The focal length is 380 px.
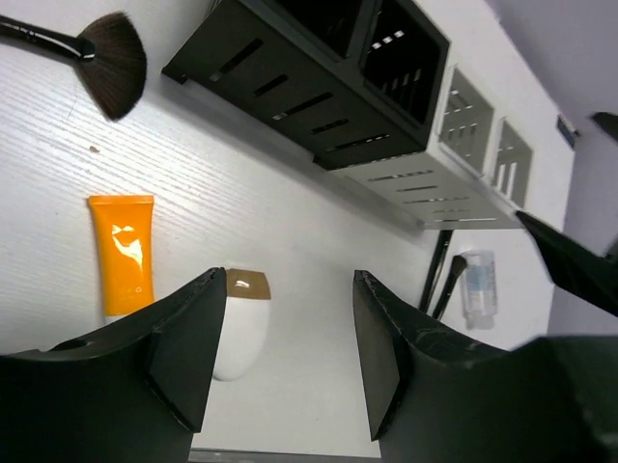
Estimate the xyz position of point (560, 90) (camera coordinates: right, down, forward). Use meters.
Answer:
(0.531, -0.298, 0.768)

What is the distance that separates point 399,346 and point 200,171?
0.945 feet

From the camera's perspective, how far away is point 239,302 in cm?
33.0

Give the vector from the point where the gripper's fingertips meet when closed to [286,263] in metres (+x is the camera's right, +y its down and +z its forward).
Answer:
(-0.010, 0.012, 0.237)

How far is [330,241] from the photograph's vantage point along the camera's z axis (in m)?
0.420

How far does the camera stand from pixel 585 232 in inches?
31.91

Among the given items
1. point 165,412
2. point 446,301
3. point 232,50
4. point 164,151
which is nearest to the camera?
point 165,412

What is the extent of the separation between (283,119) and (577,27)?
618mm

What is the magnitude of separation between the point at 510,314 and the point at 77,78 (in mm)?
711

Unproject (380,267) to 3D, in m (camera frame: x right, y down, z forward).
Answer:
(0.098, 0.040, 0.468)

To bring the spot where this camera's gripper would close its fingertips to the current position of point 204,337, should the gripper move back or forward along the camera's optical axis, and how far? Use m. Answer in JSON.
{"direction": "back", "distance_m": 0.030}

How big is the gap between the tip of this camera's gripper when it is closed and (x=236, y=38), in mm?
173

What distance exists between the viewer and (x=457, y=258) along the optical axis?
558mm

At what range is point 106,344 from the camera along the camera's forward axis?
0.075 m

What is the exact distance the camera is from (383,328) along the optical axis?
9.0cm

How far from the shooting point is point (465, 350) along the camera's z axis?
71mm

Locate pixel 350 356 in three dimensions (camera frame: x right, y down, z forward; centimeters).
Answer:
(5.6, 14.1, 43.9)

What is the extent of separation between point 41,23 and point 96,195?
123mm

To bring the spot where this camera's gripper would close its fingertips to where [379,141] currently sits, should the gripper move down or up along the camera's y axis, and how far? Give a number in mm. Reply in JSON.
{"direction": "up", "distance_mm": 95}

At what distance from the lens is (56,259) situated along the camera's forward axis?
10.62 inches

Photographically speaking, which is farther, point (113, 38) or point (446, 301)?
point (446, 301)

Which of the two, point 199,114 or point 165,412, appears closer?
point 165,412

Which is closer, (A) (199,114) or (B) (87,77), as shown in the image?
(B) (87,77)

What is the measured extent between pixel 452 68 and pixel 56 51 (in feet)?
1.027

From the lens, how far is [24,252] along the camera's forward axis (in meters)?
0.259

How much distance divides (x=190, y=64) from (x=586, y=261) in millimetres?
313

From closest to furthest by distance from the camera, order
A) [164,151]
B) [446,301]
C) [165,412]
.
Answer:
[165,412], [164,151], [446,301]
